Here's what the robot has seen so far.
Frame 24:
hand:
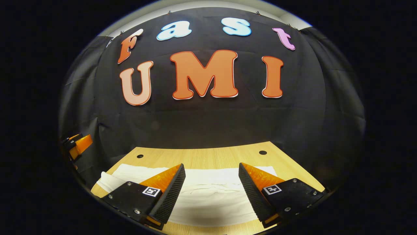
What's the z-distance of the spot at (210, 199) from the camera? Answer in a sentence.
The camera sees the spot at (210, 199) at a depth of 27.2 centimeters.

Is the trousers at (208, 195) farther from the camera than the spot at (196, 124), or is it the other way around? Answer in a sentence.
Comparing the spot at (196, 124) and the trousers at (208, 195), the more distant object is the spot at (196, 124).

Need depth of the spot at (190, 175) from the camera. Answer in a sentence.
From the lens, the spot at (190, 175) is about 42.1 centimeters away.

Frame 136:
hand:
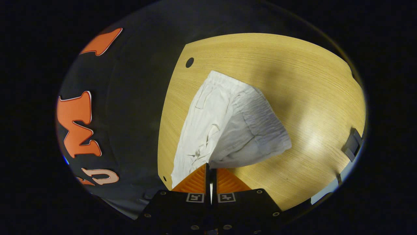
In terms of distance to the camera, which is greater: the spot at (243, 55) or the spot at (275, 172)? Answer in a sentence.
Comparing the spot at (275, 172) and the spot at (243, 55), the more distant object is the spot at (243, 55).

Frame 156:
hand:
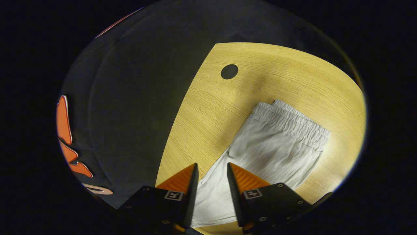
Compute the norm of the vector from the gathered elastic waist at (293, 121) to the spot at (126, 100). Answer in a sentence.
The actual distance between the gathered elastic waist at (293, 121) and the spot at (126, 100) is close to 39.3 centimeters.

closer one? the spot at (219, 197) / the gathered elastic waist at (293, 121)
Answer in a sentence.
Of the spot at (219, 197) and the gathered elastic waist at (293, 121), the shallower in depth is the gathered elastic waist at (293, 121).

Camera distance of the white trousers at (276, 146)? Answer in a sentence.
The distance from the camera to the white trousers at (276, 146) is 15.2 centimeters.

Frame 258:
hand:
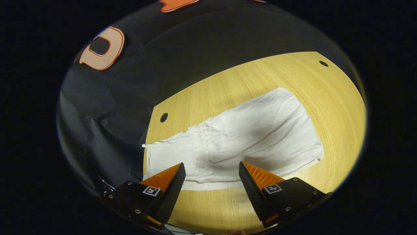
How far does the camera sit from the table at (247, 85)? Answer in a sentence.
The camera is separated from the table at (247, 85) by 31.9 centimeters.

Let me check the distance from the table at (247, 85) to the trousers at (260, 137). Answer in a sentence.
distance from the table at (247, 85) to the trousers at (260, 137) is roughly 21.4 centimeters

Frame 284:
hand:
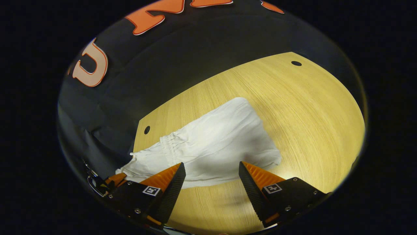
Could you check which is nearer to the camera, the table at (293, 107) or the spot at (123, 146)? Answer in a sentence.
Looking at the table at (293, 107) and the spot at (123, 146), the camera sits closer to the table at (293, 107).

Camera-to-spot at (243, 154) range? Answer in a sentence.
The spot at (243, 154) sits 19.7 centimeters from the camera.

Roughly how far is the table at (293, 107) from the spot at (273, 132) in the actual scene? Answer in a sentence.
A string stretched from the table at (293, 107) to the spot at (273, 132) would measure 10.5 centimeters.

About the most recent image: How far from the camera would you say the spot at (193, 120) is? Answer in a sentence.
Seen from the camera, the spot at (193, 120) lies at a depth of 37.1 centimeters.

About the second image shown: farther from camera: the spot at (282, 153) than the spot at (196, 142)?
No.

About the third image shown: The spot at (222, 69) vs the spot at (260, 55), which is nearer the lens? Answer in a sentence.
Out of the spot at (222, 69) and the spot at (260, 55), closest to the camera is the spot at (260, 55).

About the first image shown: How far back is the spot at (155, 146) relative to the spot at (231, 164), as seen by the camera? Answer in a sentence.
The spot at (155, 146) is more remote from the camera than the spot at (231, 164) by 15.8 centimeters.

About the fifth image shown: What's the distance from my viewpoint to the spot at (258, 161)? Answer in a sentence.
Seen from the camera, the spot at (258, 161) lies at a depth of 17.4 centimeters.

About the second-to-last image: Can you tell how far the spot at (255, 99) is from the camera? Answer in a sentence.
The estimated depth of the spot at (255, 99) from the camera is 25.2 centimeters.

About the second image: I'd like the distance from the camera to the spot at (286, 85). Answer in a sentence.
The camera depth at the spot at (286, 85) is 14.9 centimeters.

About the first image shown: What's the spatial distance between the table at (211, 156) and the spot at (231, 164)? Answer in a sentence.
The distance separating the table at (211, 156) and the spot at (231, 164) is roughly 13.9 centimeters.

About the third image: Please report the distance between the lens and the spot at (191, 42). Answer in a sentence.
Measured from the camera, the spot at (191, 42) is 25.6 centimeters away.

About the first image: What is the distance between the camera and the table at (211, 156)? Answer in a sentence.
The camera depth at the table at (211, 156) is 59.9 centimeters.

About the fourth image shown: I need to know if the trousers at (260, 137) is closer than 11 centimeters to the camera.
No.

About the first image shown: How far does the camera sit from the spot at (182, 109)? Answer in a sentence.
The photo places the spot at (182, 109) at a depth of 57.8 centimeters.

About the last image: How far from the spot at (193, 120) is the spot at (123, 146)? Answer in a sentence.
The distance from the spot at (123, 146) to the spot at (193, 120) is 78.2 centimeters.

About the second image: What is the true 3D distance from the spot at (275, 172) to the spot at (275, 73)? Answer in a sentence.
Going straight from the spot at (275, 172) to the spot at (275, 73) covers 22.9 centimeters.

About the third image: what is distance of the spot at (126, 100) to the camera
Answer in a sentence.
Seen from the camera, the spot at (126, 100) lies at a depth of 22.1 centimeters.

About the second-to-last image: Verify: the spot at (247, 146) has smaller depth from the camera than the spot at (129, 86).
Yes.

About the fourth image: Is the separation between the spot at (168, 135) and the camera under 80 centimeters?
Yes.

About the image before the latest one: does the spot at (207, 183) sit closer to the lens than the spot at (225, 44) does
Yes.

